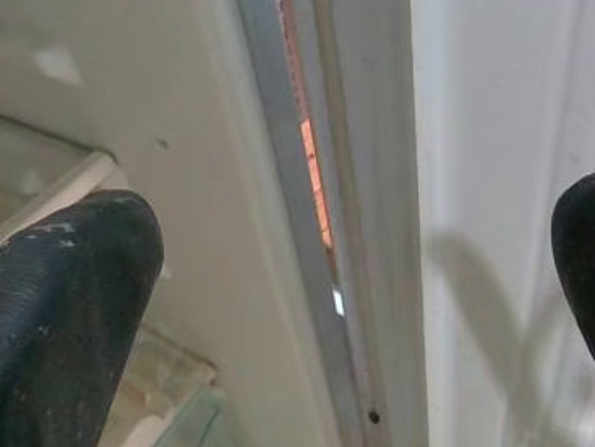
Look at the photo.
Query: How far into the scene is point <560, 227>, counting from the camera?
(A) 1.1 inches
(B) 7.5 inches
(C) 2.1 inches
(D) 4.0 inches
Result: (D) 4.0 inches
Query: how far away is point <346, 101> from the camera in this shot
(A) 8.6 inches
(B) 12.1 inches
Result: (A) 8.6 inches
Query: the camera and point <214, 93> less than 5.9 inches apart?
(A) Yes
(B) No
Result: (B) No
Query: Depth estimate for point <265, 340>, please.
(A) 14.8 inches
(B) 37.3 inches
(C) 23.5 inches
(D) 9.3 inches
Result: (A) 14.8 inches
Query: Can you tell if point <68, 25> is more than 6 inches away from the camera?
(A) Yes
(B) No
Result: (A) Yes
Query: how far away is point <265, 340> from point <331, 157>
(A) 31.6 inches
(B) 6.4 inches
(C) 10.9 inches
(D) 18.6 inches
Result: (B) 6.4 inches
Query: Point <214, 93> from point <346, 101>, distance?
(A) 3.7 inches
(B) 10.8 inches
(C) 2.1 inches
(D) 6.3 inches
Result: (C) 2.1 inches
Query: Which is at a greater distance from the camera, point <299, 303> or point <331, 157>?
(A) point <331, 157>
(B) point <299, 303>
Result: (B) point <299, 303>
